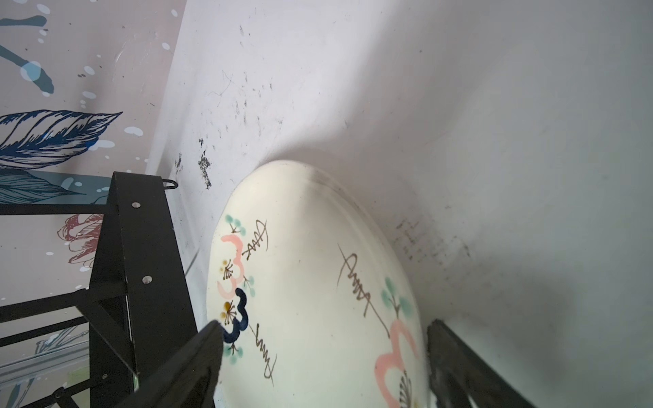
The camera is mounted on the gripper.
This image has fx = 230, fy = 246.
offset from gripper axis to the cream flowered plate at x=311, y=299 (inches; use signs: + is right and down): (-0.3, 1.3)
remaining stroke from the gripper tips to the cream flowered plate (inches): 1.8
